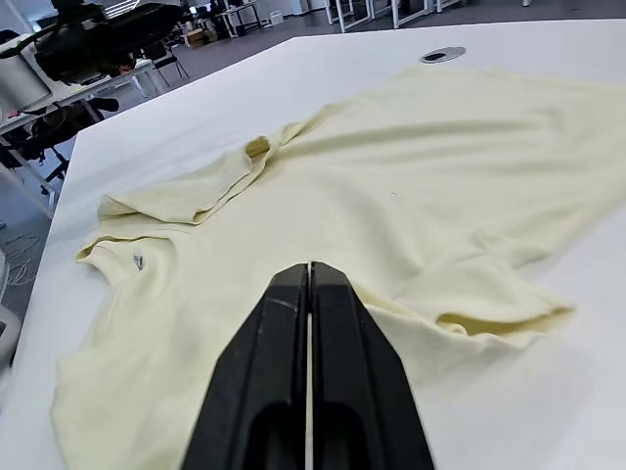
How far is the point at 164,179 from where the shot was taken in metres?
0.365

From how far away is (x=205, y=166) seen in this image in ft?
1.119

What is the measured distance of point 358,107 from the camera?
0.364 m

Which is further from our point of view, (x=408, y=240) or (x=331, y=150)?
(x=331, y=150)

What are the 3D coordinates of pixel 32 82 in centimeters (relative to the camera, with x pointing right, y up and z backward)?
(-24.9, 15.0, -25.9)

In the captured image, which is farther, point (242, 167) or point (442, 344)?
point (242, 167)

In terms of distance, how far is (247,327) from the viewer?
66 millimetres

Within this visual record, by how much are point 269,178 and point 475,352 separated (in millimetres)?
241

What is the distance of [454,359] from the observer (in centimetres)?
11.4

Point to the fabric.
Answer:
[390,176]

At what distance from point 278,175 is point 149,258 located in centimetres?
14.0

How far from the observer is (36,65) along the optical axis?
252 mm

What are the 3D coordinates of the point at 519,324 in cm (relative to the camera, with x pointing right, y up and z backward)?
(8.2, -2.9, -11.6)

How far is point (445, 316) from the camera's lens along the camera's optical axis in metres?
0.122

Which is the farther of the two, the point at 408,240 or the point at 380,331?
the point at 408,240

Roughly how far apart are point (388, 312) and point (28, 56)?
35.9cm

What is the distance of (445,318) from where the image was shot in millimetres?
123

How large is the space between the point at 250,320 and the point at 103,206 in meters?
0.335
